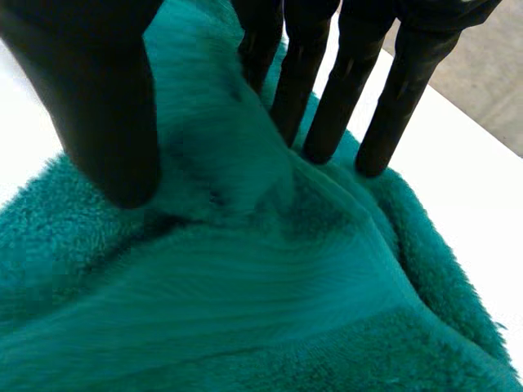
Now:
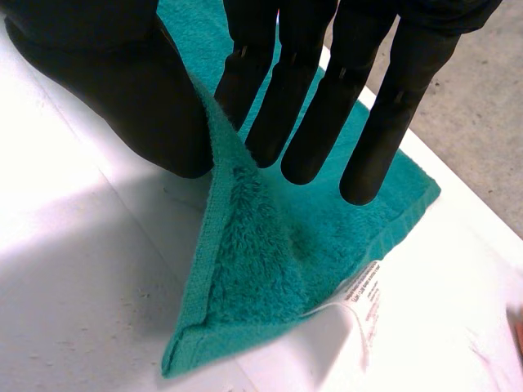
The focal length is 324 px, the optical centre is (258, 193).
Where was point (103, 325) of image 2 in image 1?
out of view
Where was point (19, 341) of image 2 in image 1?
out of view
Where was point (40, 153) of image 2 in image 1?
out of view
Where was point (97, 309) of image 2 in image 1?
out of view
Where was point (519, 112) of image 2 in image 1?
out of view
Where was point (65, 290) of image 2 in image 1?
out of view
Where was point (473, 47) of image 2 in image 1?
out of view
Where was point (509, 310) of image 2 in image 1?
out of view
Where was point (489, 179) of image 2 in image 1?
out of view
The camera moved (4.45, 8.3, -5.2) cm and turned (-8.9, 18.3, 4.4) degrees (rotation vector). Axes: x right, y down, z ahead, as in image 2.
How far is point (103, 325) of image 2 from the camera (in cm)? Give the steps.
In image 1: out of view, so can't triangulate
Estimated depth ~ 10.6 cm
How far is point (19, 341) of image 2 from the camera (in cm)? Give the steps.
In image 1: out of view, so can't triangulate
Estimated depth ~ 9.4 cm
